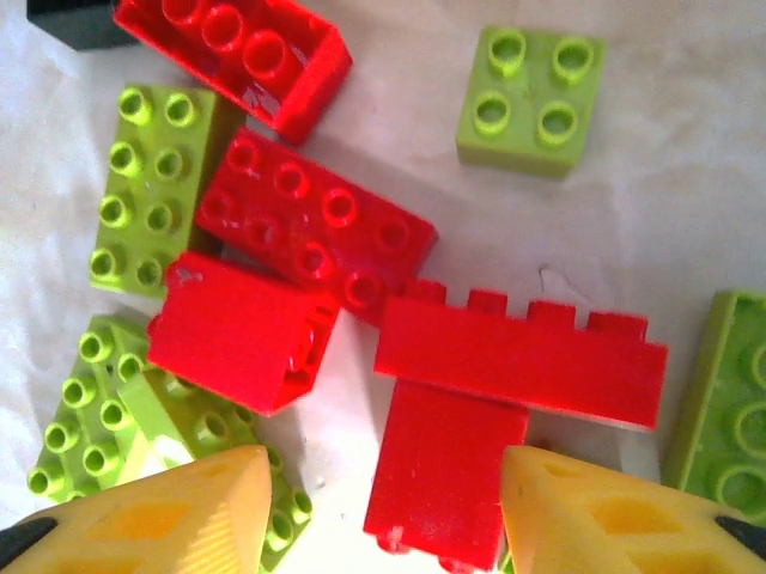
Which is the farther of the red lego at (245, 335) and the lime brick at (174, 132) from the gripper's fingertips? The lime brick
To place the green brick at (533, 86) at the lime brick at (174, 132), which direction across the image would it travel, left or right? Left
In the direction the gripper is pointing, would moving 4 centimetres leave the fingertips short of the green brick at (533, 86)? Yes
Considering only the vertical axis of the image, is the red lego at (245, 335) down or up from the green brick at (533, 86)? Down
